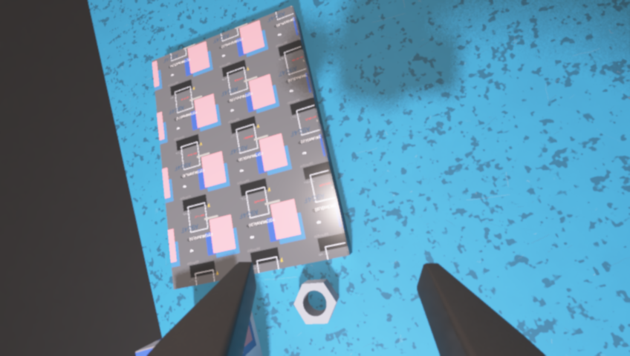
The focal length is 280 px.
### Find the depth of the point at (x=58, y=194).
About 1.365 m.

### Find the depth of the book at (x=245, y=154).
About 0.264 m.

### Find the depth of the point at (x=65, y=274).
About 1.276 m.

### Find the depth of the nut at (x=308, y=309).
About 0.241 m.

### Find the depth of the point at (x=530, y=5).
About 0.246 m.

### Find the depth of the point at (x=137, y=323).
About 1.146 m.

